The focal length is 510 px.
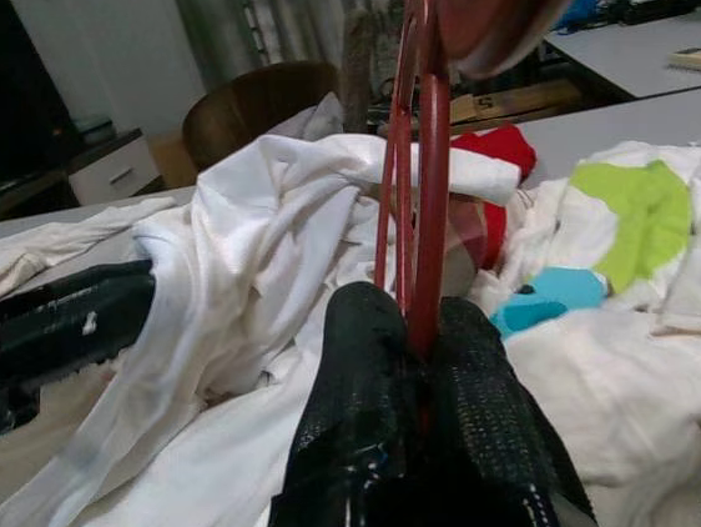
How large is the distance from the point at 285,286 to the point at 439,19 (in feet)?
0.72

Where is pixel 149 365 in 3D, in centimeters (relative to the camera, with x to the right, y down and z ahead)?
(-9.4, 4.8, 23.9)

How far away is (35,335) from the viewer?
19.8 cm

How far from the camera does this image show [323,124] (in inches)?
55.44

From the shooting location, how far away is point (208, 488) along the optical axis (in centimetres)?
23.2

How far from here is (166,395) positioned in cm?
25.1

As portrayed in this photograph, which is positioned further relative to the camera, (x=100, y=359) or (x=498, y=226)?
(x=498, y=226)

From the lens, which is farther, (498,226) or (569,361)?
(498,226)

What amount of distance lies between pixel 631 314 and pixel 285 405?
0.526 feet

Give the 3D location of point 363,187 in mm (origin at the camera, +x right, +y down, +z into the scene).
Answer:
(9, -43, 290)

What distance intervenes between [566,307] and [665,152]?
0.32m

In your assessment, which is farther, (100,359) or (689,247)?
(689,247)

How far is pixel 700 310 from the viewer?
0.23 metres

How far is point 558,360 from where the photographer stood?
0.17 metres

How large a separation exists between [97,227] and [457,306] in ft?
2.54

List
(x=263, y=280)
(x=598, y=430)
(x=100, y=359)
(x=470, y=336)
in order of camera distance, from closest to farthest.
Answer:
(x=470, y=336), (x=598, y=430), (x=100, y=359), (x=263, y=280)

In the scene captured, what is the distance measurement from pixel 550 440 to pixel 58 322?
200mm

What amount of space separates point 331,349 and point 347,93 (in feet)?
4.49

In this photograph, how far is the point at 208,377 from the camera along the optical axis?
10.79 inches

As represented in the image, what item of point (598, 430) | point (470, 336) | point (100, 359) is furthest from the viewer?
point (100, 359)

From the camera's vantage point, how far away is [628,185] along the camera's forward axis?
38.7cm

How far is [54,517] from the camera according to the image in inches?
9.71

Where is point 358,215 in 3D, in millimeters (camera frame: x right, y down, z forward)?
(6, -27, 287)
